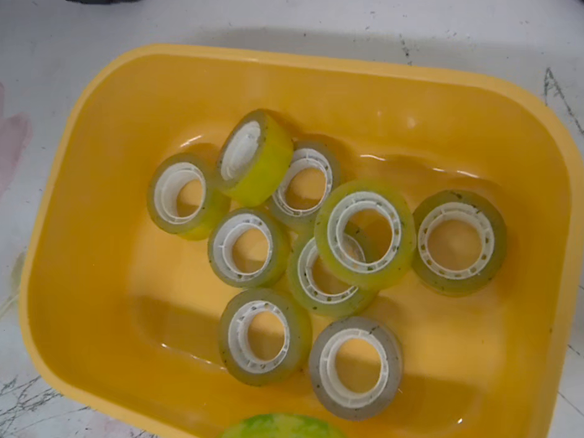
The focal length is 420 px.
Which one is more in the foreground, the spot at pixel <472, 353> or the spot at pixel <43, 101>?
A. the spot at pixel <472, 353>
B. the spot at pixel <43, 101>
A

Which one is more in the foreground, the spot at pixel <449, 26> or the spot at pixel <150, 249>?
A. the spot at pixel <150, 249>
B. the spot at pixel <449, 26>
B

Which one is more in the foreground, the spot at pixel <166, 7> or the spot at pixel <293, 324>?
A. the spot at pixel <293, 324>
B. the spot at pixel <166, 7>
A

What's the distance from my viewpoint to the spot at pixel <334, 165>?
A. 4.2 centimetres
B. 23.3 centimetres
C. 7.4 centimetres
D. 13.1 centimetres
B

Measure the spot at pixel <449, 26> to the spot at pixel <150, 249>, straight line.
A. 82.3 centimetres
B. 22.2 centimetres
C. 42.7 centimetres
B

